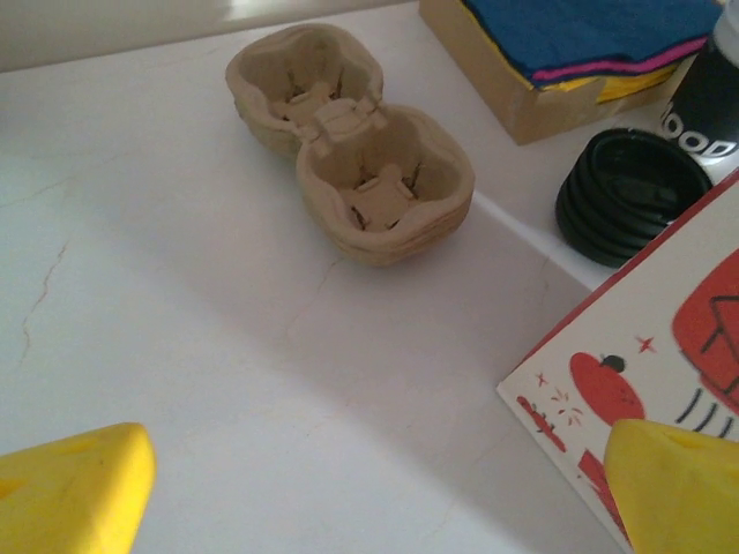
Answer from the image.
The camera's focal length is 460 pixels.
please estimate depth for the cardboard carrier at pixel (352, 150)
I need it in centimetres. approx. 32 cm
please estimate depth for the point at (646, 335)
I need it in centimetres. approx. 15 cm
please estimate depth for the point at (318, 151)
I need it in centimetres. approx. 31 cm
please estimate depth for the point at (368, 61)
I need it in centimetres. approx. 34 cm
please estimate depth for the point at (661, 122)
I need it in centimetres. approx. 39 cm
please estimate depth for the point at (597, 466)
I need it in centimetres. approx. 23 cm
